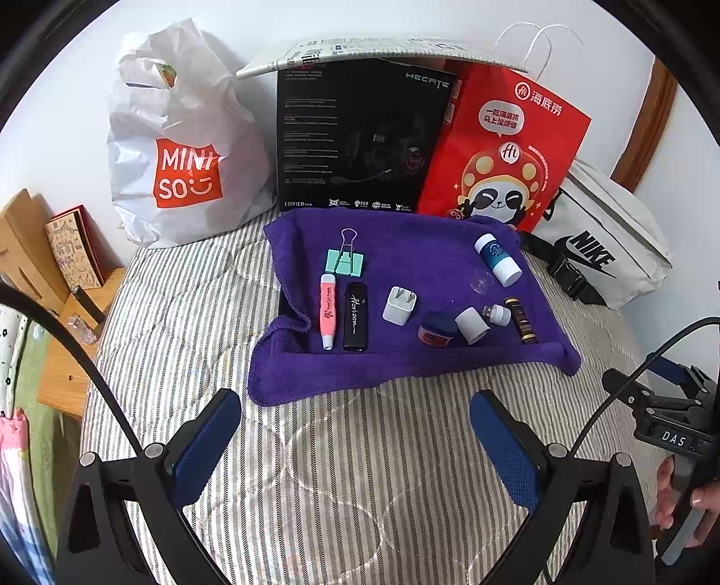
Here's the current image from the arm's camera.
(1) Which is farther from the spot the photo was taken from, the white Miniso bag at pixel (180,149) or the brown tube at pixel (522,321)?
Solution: The brown tube.
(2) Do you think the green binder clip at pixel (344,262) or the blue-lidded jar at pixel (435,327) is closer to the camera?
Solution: The blue-lidded jar, it seems.
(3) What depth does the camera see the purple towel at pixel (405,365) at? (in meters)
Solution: 0.238 m, roughly.
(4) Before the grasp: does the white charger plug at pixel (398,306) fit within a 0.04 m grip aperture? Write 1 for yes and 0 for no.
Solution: 1
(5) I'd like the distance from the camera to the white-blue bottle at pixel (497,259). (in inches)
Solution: Close to 13.3 in.
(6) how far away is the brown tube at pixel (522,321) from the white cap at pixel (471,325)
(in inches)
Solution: They're about 3.8 in apart.
